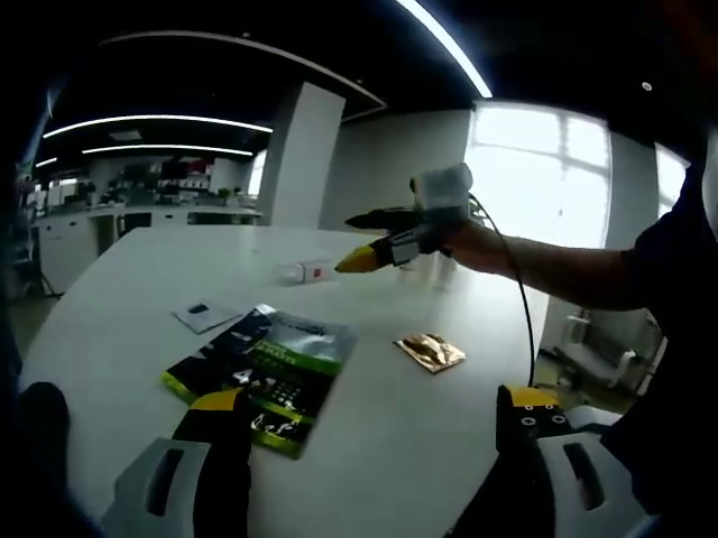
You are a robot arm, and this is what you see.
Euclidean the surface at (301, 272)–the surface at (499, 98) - 3.04 metres
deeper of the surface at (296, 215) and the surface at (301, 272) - the surface at (296, 215)
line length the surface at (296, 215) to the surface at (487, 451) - 3.01 metres
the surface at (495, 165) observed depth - 2.05 metres
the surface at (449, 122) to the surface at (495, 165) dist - 0.82 metres
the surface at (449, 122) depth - 2.29 metres
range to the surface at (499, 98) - 1.81 metres
